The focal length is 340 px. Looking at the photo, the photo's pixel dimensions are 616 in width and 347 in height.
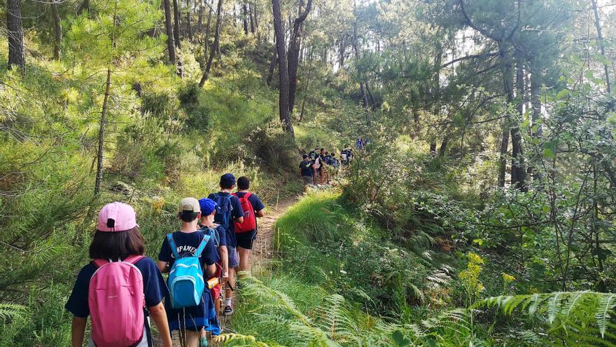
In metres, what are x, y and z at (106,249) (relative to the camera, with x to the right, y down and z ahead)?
(-1.15, 0.44, 1.96)

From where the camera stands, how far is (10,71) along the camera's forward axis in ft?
17.5

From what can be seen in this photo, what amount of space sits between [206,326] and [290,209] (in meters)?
5.66

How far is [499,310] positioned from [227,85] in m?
19.7

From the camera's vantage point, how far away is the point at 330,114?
74.9 ft

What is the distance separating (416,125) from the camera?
420 inches

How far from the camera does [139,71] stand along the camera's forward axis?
561cm

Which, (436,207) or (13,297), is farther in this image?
(436,207)

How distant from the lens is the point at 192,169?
916cm

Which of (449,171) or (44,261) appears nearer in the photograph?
(44,261)

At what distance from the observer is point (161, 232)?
521cm

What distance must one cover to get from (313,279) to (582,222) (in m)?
3.61

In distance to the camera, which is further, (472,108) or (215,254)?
(472,108)

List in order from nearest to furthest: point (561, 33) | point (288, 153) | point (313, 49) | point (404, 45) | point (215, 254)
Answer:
1. point (215, 254)
2. point (561, 33)
3. point (288, 153)
4. point (404, 45)
5. point (313, 49)

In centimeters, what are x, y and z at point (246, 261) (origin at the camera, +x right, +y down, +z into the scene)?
(-88, 126, 494)

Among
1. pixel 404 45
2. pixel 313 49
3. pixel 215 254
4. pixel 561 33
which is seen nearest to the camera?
pixel 215 254

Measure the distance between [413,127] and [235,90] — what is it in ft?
43.4

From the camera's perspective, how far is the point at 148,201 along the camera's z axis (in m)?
6.32

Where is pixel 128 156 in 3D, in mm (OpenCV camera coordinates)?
(-4004, -375, 7633)

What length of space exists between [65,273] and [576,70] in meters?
6.10

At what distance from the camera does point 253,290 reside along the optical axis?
351cm

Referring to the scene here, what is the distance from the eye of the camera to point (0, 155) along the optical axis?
3873 millimetres

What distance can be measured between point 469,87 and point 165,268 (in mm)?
6535
